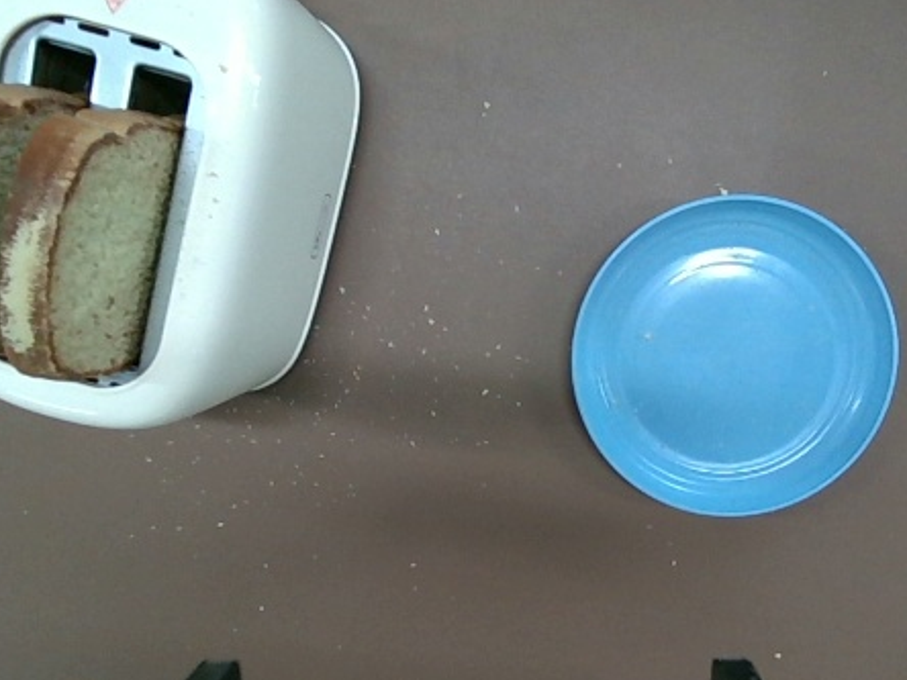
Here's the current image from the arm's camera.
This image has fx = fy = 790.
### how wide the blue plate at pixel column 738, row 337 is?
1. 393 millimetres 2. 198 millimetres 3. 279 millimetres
2.

